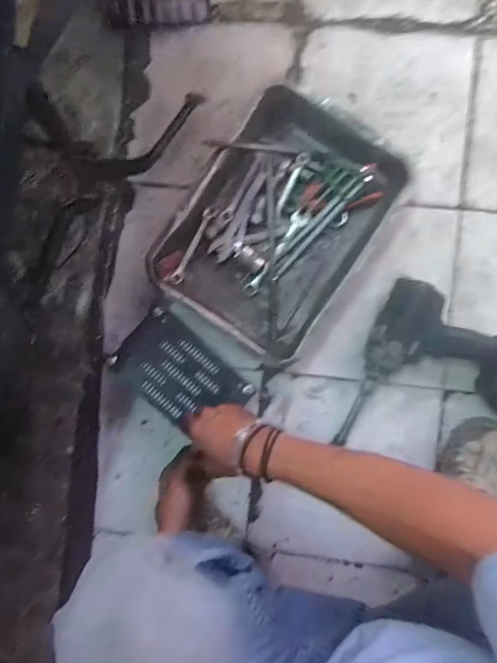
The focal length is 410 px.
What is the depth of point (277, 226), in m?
0.622
